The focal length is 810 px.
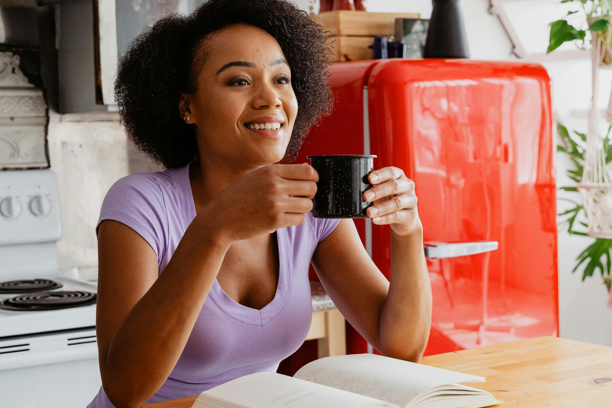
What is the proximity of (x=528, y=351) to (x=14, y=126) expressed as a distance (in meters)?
1.72

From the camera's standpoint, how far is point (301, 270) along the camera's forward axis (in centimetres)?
152

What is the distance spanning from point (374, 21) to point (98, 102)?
0.92 meters

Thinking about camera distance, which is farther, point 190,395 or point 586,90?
point 586,90

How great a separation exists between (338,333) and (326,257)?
69 cm

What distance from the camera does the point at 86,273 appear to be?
2.56 metres

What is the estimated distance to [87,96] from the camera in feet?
7.54

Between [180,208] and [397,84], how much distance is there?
907 millimetres

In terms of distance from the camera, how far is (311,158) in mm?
1062

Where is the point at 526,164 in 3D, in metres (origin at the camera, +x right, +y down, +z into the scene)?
(0.64, -0.11, 2.37)

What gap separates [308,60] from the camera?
1.65m

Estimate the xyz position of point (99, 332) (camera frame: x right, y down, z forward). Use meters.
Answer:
(-0.32, 0.20, 1.25)

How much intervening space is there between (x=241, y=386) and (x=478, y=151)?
4.54ft

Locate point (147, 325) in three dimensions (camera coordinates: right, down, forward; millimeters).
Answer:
(-221, 169, 1130)

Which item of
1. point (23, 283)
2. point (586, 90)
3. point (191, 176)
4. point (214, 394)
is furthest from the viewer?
point (586, 90)

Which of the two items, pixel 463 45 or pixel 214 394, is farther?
pixel 463 45

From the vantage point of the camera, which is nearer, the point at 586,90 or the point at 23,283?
the point at 23,283

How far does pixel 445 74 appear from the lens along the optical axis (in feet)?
7.27

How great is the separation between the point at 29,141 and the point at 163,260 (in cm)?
127

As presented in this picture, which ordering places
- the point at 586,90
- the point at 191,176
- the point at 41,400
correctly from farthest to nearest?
the point at 586,90 → the point at 41,400 → the point at 191,176

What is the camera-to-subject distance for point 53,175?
96.1 inches

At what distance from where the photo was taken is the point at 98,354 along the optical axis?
1.49 meters

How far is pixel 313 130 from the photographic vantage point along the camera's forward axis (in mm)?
2422
